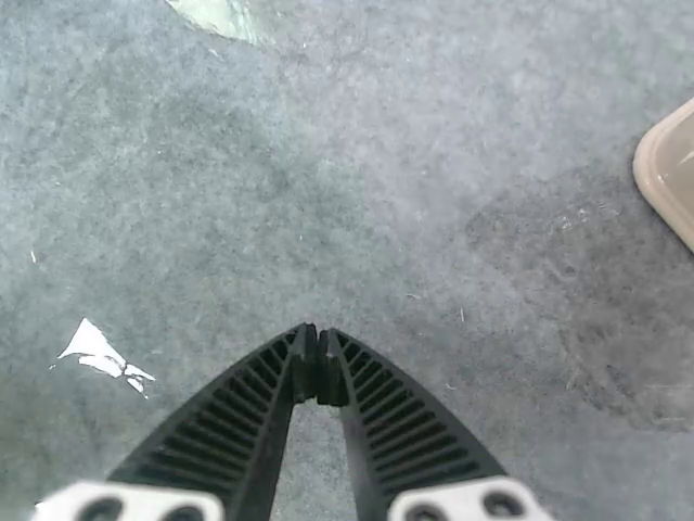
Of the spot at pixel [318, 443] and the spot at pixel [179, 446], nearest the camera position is the spot at pixel [179, 446].
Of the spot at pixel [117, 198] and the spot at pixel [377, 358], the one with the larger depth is the spot at pixel [117, 198].
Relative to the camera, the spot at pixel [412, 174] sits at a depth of 174 mm.
